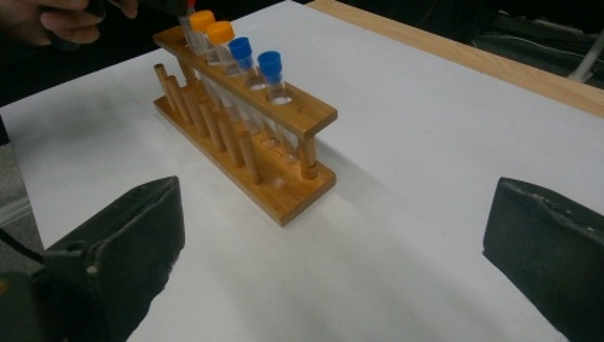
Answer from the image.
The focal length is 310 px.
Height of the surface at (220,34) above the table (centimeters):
12.1
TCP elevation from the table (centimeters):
13.8
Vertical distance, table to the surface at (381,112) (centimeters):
0.0
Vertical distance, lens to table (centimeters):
22.6
